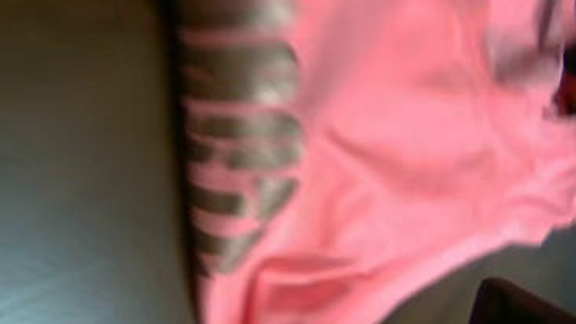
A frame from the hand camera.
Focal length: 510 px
point (x=243, y=11) depth (from camera)	6.0 inches
point (x=423, y=297) depth beyond point (x=229, y=84)	6.3 inches
nearer of point (x=82, y=229) and point (x=330, y=272)	point (x=82, y=229)
true distance point (x=243, y=11) to point (x=229, y=84)	0.9 inches
point (x=245, y=217)/point (x=392, y=182) closer to camera	point (x=245, y=217)
